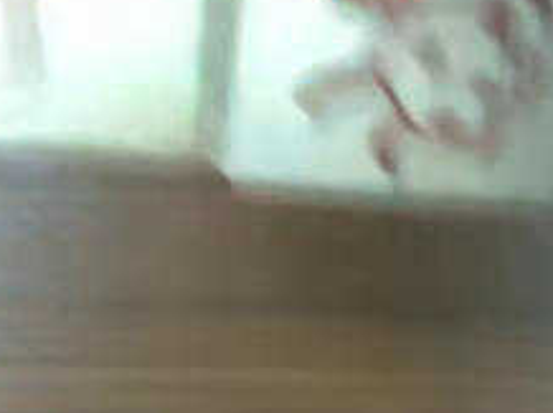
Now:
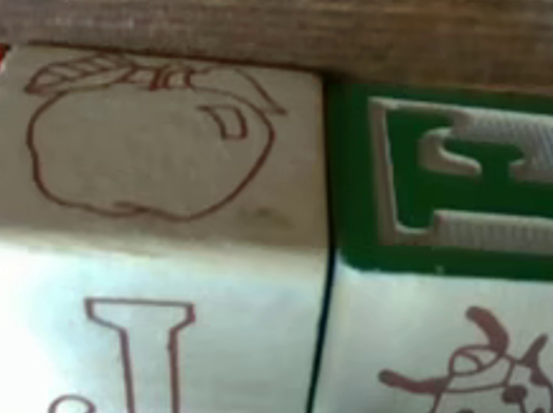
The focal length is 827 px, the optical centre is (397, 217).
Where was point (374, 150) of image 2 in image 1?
out of view
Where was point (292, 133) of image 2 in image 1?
out of view
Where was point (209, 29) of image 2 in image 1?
out of view
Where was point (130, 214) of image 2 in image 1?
out of view
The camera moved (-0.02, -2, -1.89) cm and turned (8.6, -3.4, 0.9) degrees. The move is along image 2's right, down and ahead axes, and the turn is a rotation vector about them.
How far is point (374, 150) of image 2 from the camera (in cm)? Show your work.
Same point in image 1: out of view, so can't triangulate
Estimated depth ≈ 7.7 cm
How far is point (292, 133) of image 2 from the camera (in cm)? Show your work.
Same point in image 1: out of view, so can't triangulate
Estimated depth ≈ 7.5 cm
